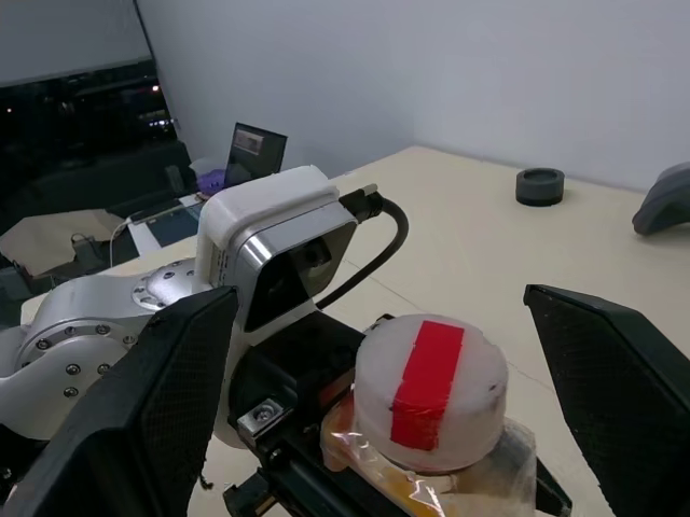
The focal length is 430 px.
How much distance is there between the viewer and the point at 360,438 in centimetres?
11.4

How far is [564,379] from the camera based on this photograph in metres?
0.087

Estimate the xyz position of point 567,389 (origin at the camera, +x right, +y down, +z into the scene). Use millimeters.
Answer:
(47, 26, 86)

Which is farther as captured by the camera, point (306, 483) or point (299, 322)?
point (299, 322)

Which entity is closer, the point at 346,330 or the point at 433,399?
the point at 433,399

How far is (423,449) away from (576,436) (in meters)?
0.031

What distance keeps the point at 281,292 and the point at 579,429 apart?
0.091m

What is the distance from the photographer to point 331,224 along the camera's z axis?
0.434ft

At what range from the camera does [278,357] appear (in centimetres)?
14.8

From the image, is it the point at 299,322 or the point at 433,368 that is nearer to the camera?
the point at 433,368

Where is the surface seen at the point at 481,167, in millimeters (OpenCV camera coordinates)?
(249, -163, 734)

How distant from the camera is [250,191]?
0.131 metres

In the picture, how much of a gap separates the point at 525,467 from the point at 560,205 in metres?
0.547

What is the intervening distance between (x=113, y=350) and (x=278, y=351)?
8.1 centimetres

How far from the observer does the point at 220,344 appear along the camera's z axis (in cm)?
8.9

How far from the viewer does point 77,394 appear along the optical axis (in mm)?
180

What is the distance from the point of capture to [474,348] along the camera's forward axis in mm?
101

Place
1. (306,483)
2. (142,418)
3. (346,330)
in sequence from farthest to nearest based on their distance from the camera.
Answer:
(346,330) > (306,483) > (142,418)

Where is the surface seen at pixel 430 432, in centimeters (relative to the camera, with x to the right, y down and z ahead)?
(2.0, 3.7, 9.1)

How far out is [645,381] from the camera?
0.064 meters

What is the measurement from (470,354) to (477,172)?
26.58 inches

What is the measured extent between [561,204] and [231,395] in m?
0.555

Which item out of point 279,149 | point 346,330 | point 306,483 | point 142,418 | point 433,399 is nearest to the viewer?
point 142,418
